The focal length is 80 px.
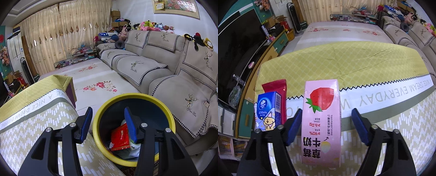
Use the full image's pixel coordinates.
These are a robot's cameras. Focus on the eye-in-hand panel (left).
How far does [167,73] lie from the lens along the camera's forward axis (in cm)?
84.9

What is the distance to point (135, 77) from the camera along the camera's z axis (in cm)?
94.3

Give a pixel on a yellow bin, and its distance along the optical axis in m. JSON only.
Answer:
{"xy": [136, 96], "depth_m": 0.284}

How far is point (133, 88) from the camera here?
1.070 metres

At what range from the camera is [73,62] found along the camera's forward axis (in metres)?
2.139

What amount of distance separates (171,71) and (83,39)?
2533mm

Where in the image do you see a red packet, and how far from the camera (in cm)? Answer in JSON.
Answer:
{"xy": [120, 136], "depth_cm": 26.3}

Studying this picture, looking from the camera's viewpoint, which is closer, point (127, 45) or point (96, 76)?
point (96, 76)

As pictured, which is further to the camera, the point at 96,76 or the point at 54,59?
the point at 54,59

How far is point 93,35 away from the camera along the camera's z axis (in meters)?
2.278

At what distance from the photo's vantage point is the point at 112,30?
2110mm

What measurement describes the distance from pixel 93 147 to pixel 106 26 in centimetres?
300.7

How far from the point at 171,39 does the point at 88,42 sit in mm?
2344

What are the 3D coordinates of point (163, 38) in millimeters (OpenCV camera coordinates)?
(878, -807, 937)

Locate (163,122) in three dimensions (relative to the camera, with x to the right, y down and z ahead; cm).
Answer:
(18.0, 11.0, 21.5)

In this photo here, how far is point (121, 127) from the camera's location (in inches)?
11.88

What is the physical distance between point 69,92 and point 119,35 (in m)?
2.122

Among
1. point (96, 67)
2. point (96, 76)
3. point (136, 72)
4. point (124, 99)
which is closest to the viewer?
point (124, 99)

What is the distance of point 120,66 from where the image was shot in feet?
3.943
